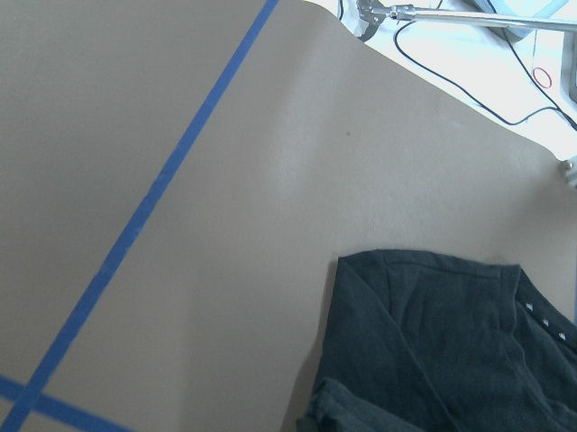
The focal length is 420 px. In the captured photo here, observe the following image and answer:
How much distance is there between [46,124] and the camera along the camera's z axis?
11.77 inches

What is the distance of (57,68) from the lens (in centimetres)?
31.7

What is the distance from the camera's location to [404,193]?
1.268 feet

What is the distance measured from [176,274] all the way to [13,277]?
0.098 metres

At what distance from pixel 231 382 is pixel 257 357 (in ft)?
0.079

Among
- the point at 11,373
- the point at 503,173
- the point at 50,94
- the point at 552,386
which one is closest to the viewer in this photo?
the point at 11,373

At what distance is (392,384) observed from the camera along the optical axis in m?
0.309

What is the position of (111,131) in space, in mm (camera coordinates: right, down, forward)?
(-133, -65, 313)

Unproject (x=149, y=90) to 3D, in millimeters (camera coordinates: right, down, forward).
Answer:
(-112, -103, 336)

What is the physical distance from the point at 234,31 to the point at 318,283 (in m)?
0.243

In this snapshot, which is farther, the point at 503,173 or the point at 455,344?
the point at 503,173

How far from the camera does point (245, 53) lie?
15.04 inches

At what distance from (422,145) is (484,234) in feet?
0.343

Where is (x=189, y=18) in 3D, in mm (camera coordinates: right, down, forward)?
(-89, -179, 375)

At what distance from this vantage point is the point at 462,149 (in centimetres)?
43.2

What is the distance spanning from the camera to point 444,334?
1.132ft

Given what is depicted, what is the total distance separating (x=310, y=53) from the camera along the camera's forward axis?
40.8 centimetres

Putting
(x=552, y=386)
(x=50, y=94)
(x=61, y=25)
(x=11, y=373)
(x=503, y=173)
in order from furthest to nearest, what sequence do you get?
(x=503, y=173) > (x=552, y=386) > (x=61, y=25) > (x=50, y=94) > (x=11, y=373)

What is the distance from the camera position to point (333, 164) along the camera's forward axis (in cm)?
37.1

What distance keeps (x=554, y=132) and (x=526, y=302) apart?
418 mm

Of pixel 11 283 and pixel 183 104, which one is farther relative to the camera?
pixel 183 104

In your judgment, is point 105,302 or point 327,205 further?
point 327,205

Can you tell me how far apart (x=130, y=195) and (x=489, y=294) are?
12.29 inches
